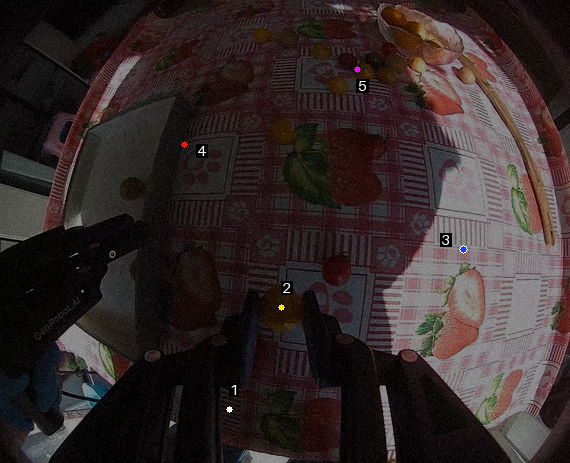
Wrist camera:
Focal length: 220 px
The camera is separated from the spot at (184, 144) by 206 millimetres.
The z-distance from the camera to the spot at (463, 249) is 142 millimetres.
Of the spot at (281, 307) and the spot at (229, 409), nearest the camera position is the spot at (281, 307).
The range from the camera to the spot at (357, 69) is 165 millimetres.
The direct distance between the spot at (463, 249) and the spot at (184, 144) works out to 295 millimetres.
